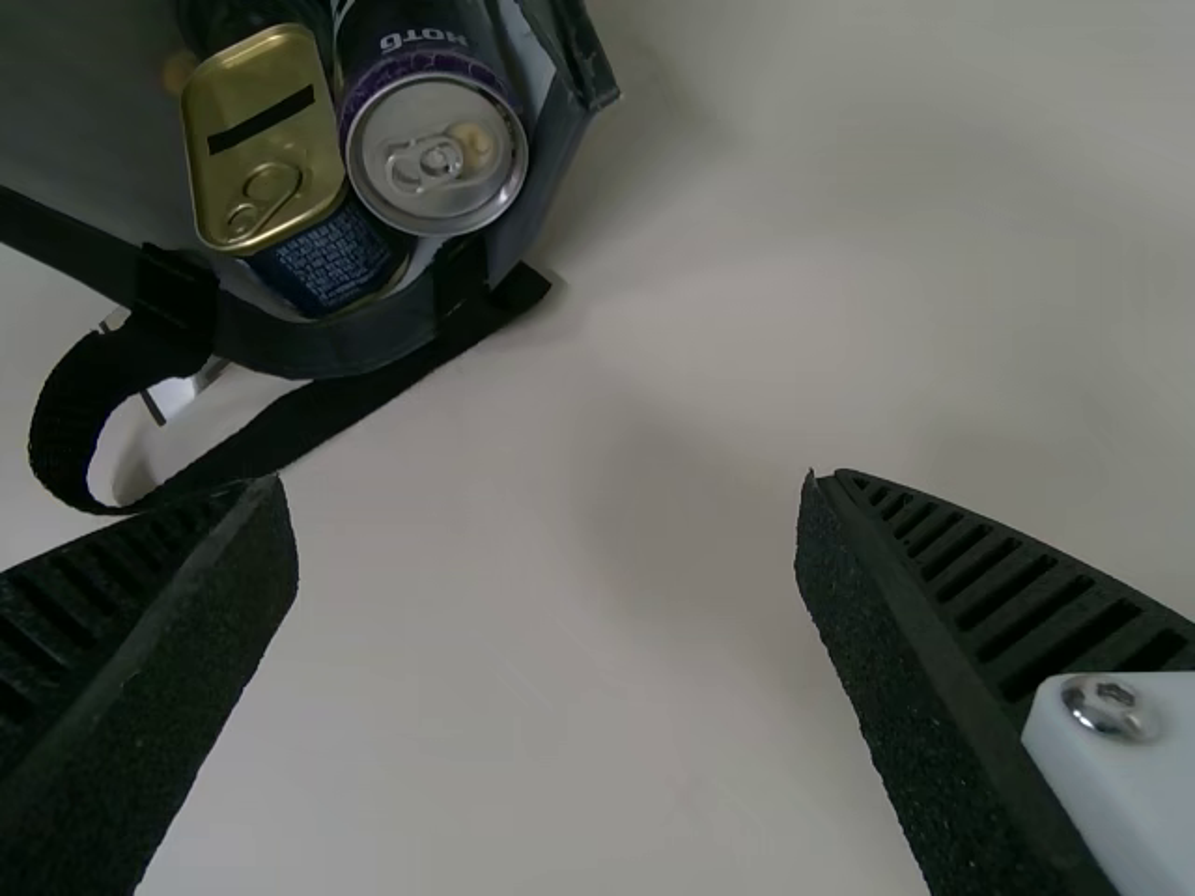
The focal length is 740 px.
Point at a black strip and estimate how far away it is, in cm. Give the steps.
Pixel: (288, 107)
Opposite edges: (209, 148), (315, 93)
Size in the image = sqrt((315 - 209)^2 + (148 - 93)^2) = 119 px
Actual size ≈ 4.2 cm
Depth = focal length * actual size / size in the image = 740 * 4.2 / 119 = 26.1 cm
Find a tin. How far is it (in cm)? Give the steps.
Pixel: (434, 135)
Opposite edges: (338, 121), (517, 111)
Size in the image = sqrt((517 - 338)^2 + (121 - 111)^2) = 179 px
Actual size ≈ 5.1 cm
Depth = focal length * actual size / size in the image = 740 * 5.1 / 179 = 21.1 cm
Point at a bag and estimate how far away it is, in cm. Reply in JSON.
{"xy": [88, 84], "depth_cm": 29.6}
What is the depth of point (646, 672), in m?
0.199
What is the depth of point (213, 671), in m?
0.089
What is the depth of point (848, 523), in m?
0.099
